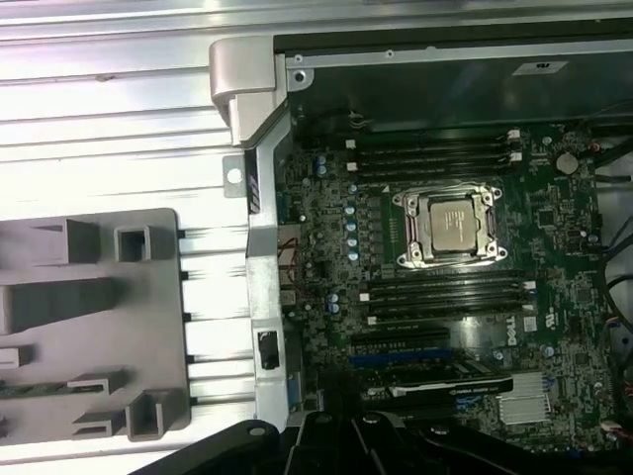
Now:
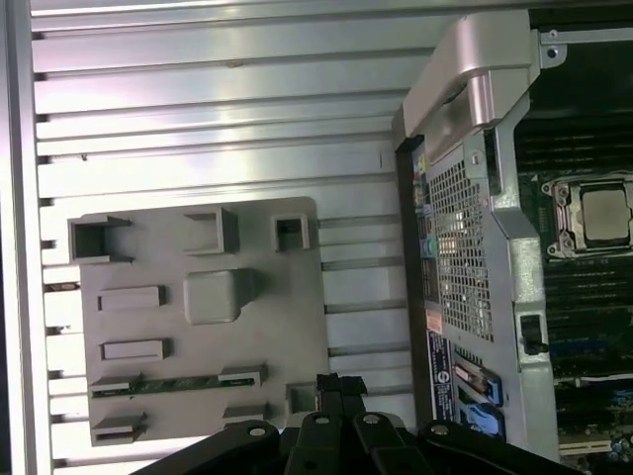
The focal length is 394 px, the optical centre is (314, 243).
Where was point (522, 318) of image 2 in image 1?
[259, 334]
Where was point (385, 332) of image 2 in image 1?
[242, 340]
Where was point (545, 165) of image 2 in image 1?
[397, 176]
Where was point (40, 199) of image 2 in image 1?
out of view
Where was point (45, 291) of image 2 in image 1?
out of view
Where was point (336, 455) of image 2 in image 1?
on the gripper
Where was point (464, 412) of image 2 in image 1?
hidden
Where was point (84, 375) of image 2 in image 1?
out of view
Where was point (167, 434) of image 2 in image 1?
[28, 439]
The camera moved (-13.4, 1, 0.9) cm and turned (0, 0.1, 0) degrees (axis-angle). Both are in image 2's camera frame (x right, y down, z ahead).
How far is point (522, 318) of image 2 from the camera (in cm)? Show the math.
In image 1: (259, 334)
Lens distortion: small
Without the rotation = (259, 334) rotated by (0, -0.1, 0) degrees = (258, 334)
Disparity in x = 258 - 522 = -264 px
Pixels from centre = 258 - 314 = -56 px
Depth = (focal length · move right - pixels from centre · move ahead) / disparity = (394 · (-13.4) - (-56) · 0.9) / (-264) = (-5279.6 - (-50.4)) / (-264) = -5229.2 / (-264) = 19.8 cm
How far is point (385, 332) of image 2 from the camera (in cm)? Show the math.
In image 1: (242, 340)
Lens distortion: small
Without the rotation = (242, 340) rotated by (0, -0.1, 0) degrees = (241, 340)
Disparity in x = 241 - 385 = -144 px
Pixels from centre = 241 - 314 = -73 px
Depth = (focal length · move right - pixels from centre · move ahead) / disparity = (394 · (-13.4) - (-73) · 0.9) / (-144) = (-5279.6 - (-65.7)) / (-144) = -5213.9 / (-144) = 36.2 cm
